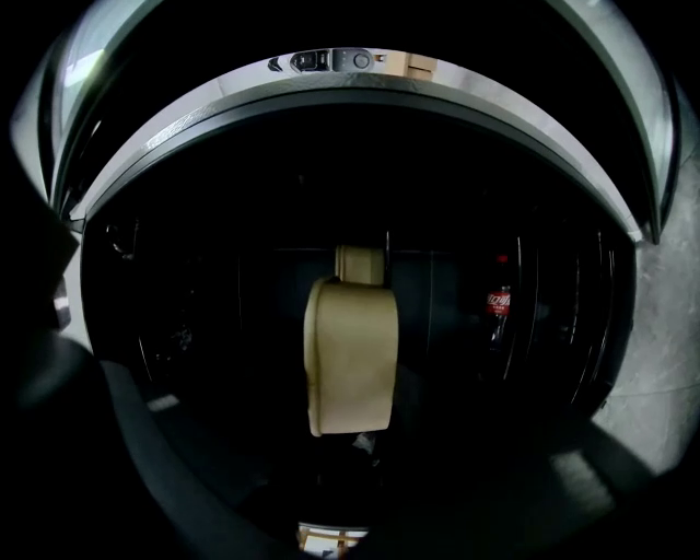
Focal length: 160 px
<question>In this picture, how far from the camera is the surface at x=360, y=272? Report lengths in inches.</question>
<answer>10.2 inches</answer>
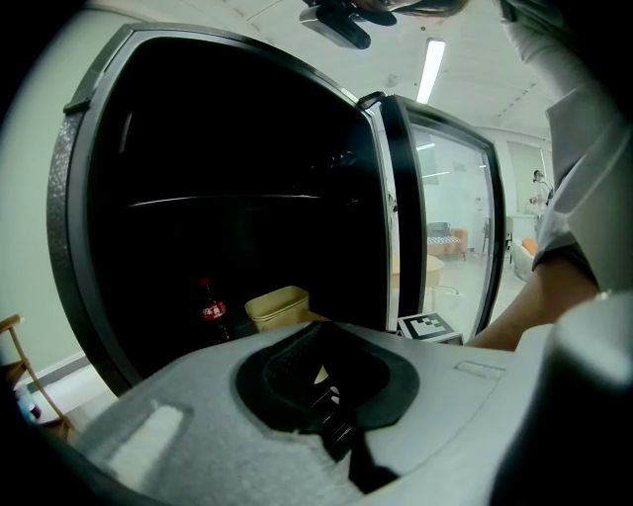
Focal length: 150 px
<question>In this picture, how far from the camera is the surface at x=421, y=204? Report lengths in inches.</question>
<answer>7.8 inches</answer>
